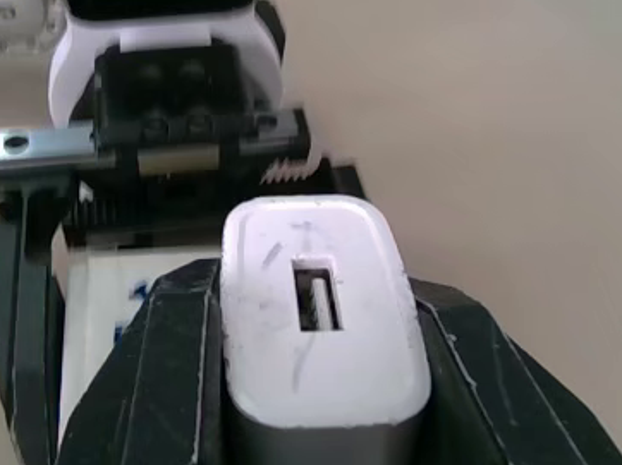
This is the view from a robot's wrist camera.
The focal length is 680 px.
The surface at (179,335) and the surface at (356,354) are 2.0 centimetres apart.
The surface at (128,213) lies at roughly 15.7 centimetres from the camera.
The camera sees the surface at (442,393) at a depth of 7.3 centimetres.
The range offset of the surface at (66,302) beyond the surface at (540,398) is 8.0 centimetres.
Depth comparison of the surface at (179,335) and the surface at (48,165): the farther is the surface at (48,165).
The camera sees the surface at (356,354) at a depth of 7.6 centimetres.
